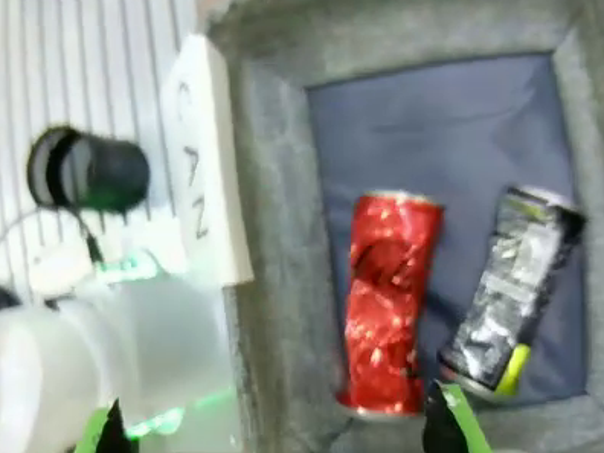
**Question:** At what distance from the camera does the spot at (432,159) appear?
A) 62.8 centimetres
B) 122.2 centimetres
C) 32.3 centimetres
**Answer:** C)

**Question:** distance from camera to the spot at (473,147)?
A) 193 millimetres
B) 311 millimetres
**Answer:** B)

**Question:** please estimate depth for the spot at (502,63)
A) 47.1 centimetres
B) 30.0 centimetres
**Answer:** B)

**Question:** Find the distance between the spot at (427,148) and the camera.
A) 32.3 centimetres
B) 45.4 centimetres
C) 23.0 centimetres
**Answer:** A)

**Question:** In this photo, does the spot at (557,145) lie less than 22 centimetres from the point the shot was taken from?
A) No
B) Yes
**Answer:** A)

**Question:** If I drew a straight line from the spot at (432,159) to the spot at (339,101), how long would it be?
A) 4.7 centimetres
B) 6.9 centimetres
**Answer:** B)

